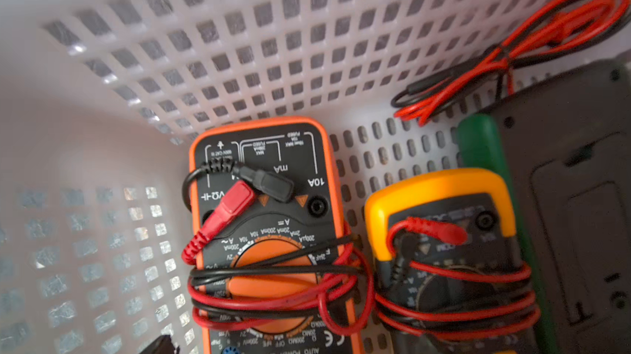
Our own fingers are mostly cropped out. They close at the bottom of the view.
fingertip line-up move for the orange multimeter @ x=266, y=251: 13 mm left; 19 mm up
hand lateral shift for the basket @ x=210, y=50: 33 mm left
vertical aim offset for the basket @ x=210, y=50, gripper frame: 96 mm up
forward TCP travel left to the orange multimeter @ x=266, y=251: 34 mm
